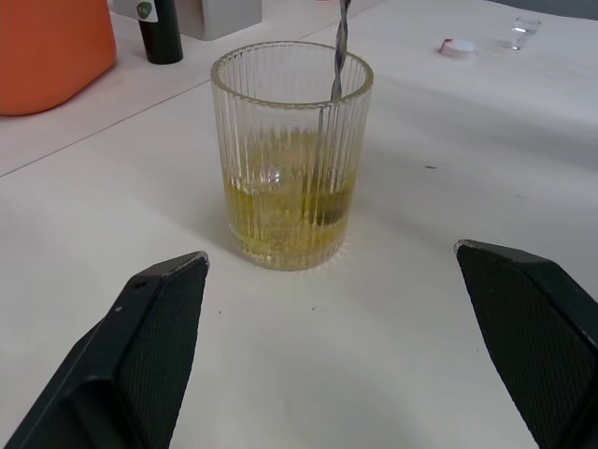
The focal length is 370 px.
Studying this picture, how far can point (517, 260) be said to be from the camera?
0.259 ft

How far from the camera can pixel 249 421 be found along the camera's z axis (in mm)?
140

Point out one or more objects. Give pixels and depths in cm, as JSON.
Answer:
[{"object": "cap", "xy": [460, 47], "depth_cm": 41.2}]

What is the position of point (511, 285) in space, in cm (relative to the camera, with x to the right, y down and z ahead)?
(4.6, 1.3, 7.8)

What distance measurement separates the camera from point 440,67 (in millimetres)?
394

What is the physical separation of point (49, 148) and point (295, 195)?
221 mm

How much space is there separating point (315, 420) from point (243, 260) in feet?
0.29

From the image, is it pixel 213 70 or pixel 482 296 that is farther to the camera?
pixel 213 70

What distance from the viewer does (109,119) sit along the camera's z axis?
30.3cm

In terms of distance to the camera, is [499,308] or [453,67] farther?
[453,67]

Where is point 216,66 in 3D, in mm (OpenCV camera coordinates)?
(-35, -66, 154)

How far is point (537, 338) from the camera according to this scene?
0.226 feet

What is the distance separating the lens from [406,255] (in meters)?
0.20

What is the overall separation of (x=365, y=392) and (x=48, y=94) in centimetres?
31.8

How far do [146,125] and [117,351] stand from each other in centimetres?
27.5

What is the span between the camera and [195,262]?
92 mm

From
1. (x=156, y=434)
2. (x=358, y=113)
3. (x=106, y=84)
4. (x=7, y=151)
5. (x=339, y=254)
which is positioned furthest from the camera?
(x=106, y=84)

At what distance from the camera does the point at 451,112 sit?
1.052ft
